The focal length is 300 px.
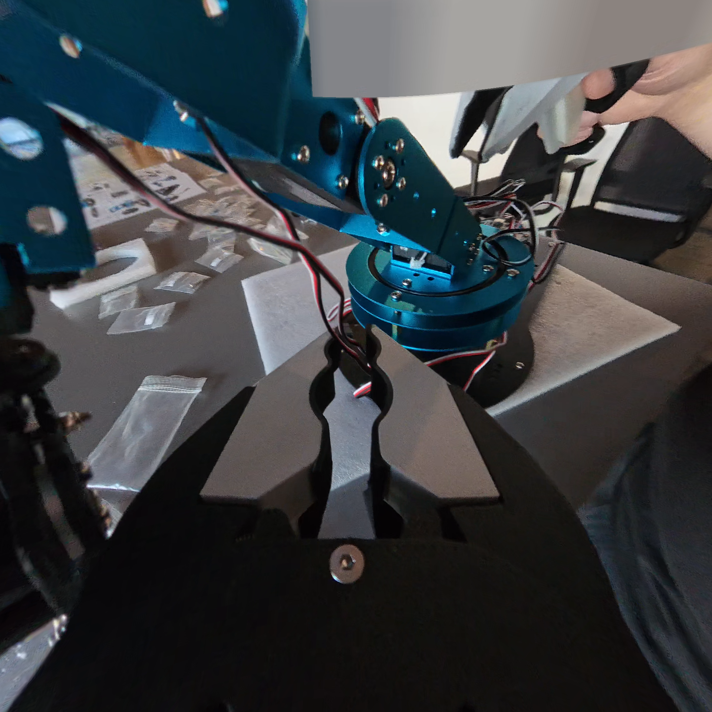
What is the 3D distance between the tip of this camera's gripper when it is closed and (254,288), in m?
0.236

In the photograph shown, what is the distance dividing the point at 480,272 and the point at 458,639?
0.177 m

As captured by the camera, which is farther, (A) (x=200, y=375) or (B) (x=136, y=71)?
(A) (x=200, y=375)

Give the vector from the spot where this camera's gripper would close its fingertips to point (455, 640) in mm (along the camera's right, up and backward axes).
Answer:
(15, -54, 111)

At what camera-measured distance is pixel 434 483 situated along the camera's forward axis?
0.219 ft

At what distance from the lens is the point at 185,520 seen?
60mm

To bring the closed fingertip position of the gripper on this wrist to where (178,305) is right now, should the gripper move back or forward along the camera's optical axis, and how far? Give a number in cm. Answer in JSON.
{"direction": "forward", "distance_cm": 19.2}

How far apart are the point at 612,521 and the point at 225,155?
25.1cm

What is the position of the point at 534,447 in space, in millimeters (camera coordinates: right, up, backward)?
(111, -57, -186)

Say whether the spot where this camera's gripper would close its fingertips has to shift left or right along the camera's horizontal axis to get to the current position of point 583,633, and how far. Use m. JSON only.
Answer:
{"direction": "right", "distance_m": 0.033}

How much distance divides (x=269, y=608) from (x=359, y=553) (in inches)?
0.62

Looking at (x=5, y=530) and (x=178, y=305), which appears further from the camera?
(x=178, y=305)

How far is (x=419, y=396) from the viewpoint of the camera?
0.091 m

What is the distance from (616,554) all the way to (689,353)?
15.5cm

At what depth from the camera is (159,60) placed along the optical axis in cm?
3.8

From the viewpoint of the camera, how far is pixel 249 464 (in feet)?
0.234

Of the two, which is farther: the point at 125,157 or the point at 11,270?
the point at 125,157

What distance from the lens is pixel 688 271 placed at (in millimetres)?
1788

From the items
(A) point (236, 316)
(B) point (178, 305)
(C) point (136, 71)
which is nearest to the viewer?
(C) point (136, 71)

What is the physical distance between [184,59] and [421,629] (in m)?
0.085

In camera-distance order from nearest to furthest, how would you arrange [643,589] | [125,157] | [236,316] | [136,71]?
[136,71] → [643,589] → [236,316] → [125,157]

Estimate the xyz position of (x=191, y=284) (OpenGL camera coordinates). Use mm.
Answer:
(-203, 89, -370)

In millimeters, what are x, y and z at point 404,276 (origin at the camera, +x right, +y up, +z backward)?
(30, 50, -188)

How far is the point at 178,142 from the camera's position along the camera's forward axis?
73mm

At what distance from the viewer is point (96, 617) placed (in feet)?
0.156

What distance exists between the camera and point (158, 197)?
6.9 cm

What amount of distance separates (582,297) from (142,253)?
0.549m
